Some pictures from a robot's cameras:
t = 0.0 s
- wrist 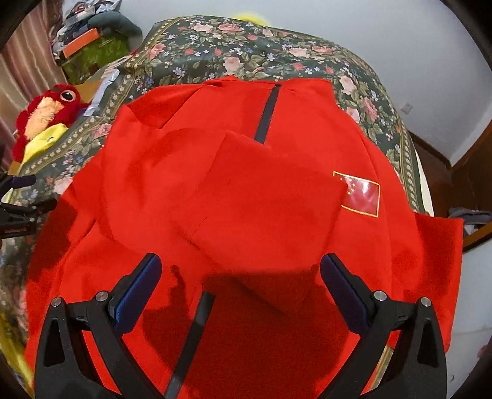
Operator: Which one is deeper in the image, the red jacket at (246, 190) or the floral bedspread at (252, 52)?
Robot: I think the floral bedspread.
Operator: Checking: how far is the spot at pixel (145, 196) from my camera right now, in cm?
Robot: Roughly 16.2 cm.
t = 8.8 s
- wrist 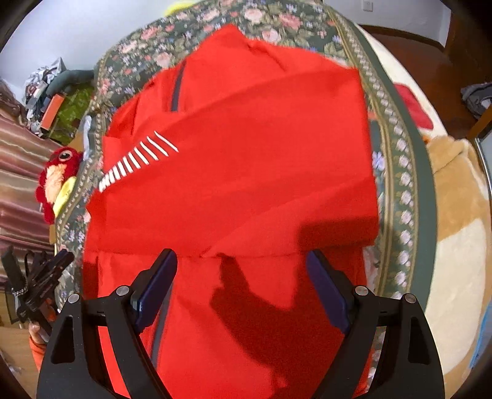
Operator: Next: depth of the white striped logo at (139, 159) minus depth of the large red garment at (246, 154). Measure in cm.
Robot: By about 4.4 cm.
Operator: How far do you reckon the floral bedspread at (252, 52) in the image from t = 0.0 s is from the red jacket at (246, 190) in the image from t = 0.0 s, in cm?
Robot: They're about 38.4 cm apart.
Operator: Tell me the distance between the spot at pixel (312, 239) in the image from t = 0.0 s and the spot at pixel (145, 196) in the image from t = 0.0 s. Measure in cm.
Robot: About 15.4 cm, straight-line.
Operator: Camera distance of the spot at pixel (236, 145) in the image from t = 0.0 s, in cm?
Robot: Maybe 18.2 cm.
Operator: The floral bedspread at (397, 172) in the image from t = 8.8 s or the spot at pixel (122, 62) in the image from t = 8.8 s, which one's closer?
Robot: The floral bedspread at (397, 172) in the image from t = 8.8 s is the nearer one.
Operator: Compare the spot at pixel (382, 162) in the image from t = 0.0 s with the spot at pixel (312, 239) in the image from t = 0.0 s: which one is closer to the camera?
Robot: I'd say the spot at pixel (312, 239) in the image from t = 0.0 s.
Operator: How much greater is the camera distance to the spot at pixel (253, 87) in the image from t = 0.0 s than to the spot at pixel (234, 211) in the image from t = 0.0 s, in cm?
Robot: 7.8 cm.
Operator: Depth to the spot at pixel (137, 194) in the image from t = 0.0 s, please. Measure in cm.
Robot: I'd say 16.5 cm.
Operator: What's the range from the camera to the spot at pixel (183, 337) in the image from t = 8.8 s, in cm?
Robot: Depth: 13.8 cm.
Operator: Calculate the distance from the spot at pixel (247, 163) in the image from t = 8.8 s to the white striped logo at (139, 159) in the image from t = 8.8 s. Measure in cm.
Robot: Around 14.6 cm, point to point.
